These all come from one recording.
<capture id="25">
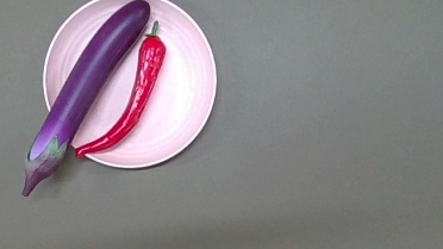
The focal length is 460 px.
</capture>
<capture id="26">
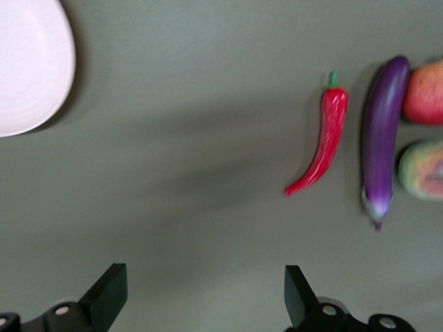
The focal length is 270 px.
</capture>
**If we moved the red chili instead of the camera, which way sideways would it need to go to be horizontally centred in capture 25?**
right

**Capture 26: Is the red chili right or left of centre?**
right

